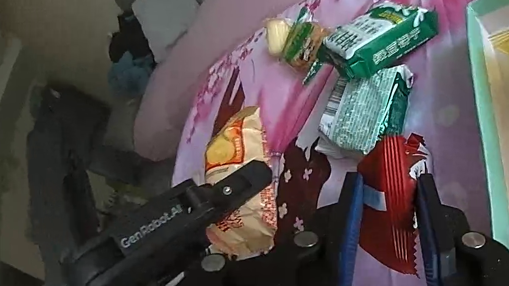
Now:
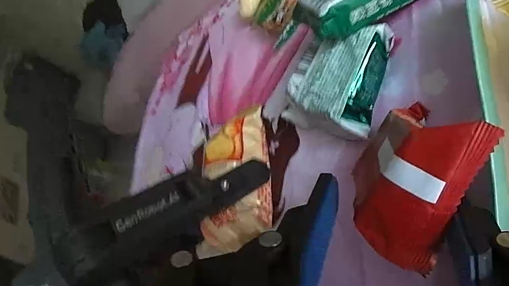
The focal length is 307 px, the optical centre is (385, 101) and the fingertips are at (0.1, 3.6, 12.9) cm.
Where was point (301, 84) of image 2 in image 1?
[333, 123]
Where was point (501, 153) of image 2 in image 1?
[500, 174]
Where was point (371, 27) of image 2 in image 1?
[392, 68]
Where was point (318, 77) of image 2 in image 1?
[348, 117]
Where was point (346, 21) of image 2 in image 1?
[370, 63]
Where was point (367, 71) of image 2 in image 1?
[392, 109]
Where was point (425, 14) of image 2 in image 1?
[438, 51]
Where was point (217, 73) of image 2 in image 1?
[250, 106]
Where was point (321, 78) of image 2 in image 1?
[351, 118]
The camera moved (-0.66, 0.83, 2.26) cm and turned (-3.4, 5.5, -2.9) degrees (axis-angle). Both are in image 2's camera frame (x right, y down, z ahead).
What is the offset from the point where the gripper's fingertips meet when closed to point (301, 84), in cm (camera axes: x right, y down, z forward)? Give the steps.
Match in image 1: (333, 123)
Lens distortion: too large to triangulate
Depth: about 18.2 cm
Right of the camera: about -5.1 cm
Down from the camera: about -1.1 cm
From the fingertips = (right, down, depth) - fingertips = (-5.1, -1.1, 18.2) - (0.1, 3.6, 12.9) = (-5.2, -4.7, 5.3) cm
If I closed now, would that point be between the fingertips? no
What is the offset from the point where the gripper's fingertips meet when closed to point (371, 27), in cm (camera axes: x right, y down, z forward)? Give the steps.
Match in image 1: (392, 68)
Lens distortion: small
With the camera's turn undone = (392, 68) rotated by (3.4, -5.5, 2.9) degrees = (365, 49)
Parallax in y = 49 - 27 = 22 px
Pixels from centre = 49 - 101 = -52 px
Depth = (focal length * move down - pixels from centre * move ahead) / parallax = (307 * 0.83 - (-52) * 2.26) / 22 = (254.81 - (-117.52)) / 22 = 372.33 / 22 = 16.9 cm
Right of the camera = (x - centre x) * depth / focal length = (371 - 385) * 16.9 / 307 = -0.8 cm
Down from the camera = (y - centre y) * depth / focal length = (27 - 101) * 16.9 / 307 = -4.1 cm
From the fingertips = (right, down, depth) - fingertips = (-0.8, -4.1, 16.9) - (0.1, 3.6, 12.9) = (-0.9, -7.7, 4.0) cm
If I closed now, would that point be between the fingertips? no
